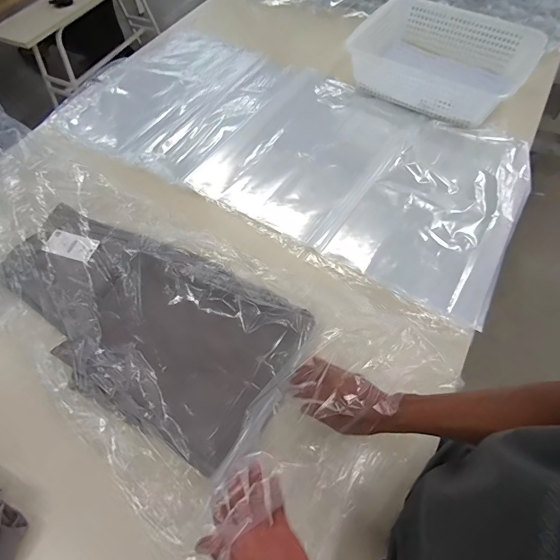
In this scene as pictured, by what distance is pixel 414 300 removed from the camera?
0.69 meters

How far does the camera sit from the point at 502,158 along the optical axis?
870 millimetres

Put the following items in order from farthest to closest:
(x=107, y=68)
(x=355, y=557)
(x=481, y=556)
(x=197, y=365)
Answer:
(x=107, y=68) → (x=197, y=365) → (x=355, y=557) → (x=481, y=556)

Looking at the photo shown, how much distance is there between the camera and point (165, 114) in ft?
3.31

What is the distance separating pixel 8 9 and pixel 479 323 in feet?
9.07

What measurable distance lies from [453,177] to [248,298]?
1.915 ft

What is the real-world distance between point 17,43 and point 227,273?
197.3 cm

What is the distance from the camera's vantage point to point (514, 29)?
941 millimetres

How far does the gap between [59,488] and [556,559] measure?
2.803 feet

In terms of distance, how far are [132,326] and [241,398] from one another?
24.1 centimetres

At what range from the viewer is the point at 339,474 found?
21.33 inches

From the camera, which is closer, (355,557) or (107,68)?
(355,557)

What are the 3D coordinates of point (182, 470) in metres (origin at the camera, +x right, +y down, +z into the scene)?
(-0.150, 0.293, 0.552)

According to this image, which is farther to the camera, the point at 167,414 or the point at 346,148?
the point at 346,148

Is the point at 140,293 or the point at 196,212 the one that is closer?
the point at 140,293

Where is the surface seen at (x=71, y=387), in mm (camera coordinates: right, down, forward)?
(-348, 179, 600)

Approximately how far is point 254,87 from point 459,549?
108.9 cm

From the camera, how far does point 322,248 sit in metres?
0.74

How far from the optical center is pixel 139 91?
103.9 centimetres

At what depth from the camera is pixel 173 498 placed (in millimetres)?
535

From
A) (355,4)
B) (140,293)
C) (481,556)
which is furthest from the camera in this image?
(355,4)

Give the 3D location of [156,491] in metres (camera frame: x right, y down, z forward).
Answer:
(-0.186, 0.318, 0.541)

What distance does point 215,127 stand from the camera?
0.95m
